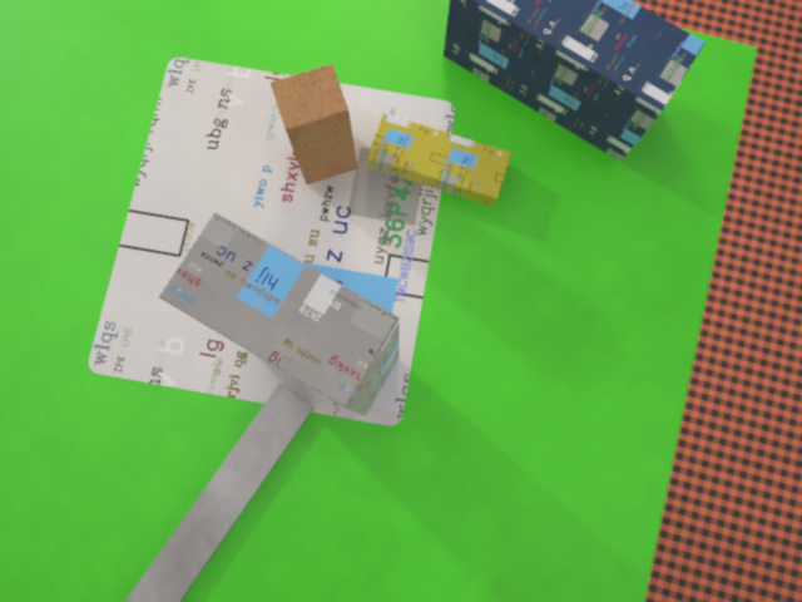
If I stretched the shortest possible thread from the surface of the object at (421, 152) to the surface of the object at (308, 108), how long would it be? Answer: 0.9 centimetres
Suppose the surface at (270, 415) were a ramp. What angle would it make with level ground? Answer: 0°
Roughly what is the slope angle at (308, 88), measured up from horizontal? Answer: 0°
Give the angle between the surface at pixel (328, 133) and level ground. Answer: 90°
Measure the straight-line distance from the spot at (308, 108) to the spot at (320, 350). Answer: 20.5 centimetres
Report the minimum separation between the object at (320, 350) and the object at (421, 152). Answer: 12.8 centimetres
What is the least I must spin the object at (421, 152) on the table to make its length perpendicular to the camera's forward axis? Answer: 18°
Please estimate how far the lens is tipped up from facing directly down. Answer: 11°
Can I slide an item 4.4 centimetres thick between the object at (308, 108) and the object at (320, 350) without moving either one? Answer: yes
